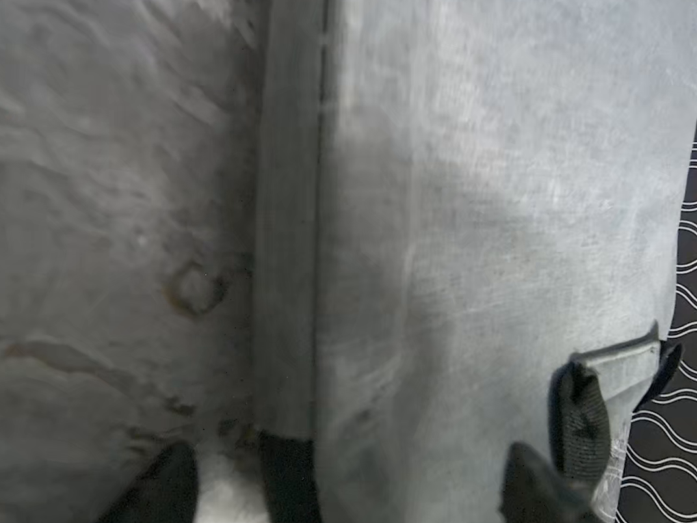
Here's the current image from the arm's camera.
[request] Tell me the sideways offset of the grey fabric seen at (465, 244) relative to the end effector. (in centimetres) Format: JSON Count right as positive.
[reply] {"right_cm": 3.1}
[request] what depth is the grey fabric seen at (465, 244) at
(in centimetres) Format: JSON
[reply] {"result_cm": 12.0}
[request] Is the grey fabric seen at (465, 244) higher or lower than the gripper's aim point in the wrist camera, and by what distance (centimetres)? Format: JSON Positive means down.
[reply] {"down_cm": -3.1}
